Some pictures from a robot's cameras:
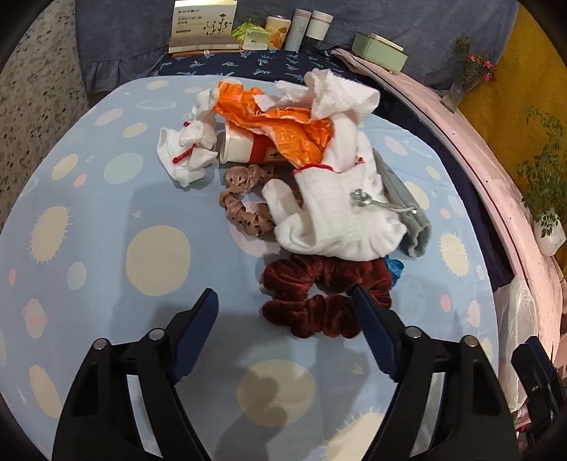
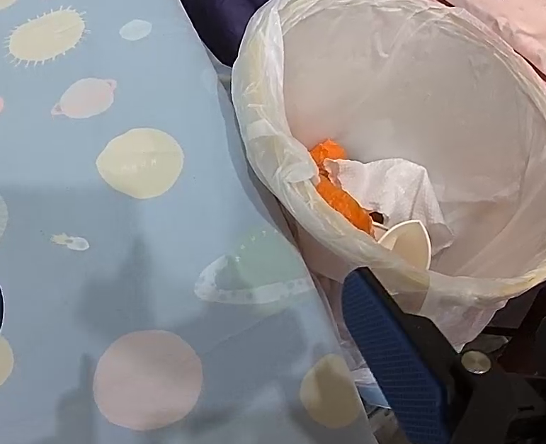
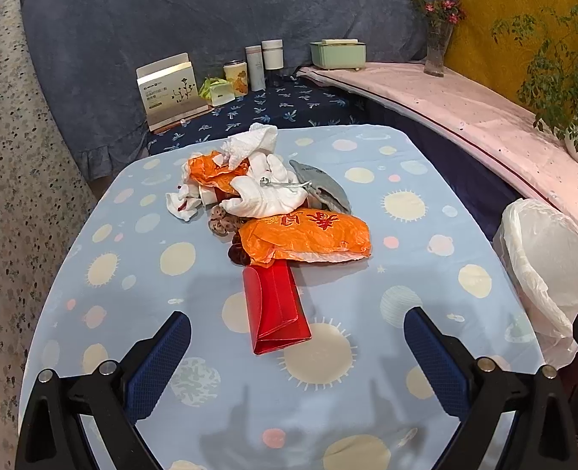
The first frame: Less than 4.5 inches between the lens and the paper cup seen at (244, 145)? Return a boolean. False
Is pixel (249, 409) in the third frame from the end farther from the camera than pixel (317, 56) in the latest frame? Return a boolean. False
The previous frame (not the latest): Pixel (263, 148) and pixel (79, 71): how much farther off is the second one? 1.9 inches.
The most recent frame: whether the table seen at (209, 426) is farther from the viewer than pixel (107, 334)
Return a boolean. False
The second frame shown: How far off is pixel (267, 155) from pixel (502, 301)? 5.7 inches.
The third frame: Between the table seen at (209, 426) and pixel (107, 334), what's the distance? 6.6 inches.
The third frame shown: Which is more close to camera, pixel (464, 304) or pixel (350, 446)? Pixel (350, 446).
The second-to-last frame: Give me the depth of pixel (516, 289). 7.8 inches.
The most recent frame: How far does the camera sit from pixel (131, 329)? 9.8 inches.
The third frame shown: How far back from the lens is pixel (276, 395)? 7.7 inches.
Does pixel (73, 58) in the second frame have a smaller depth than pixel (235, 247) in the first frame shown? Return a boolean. False
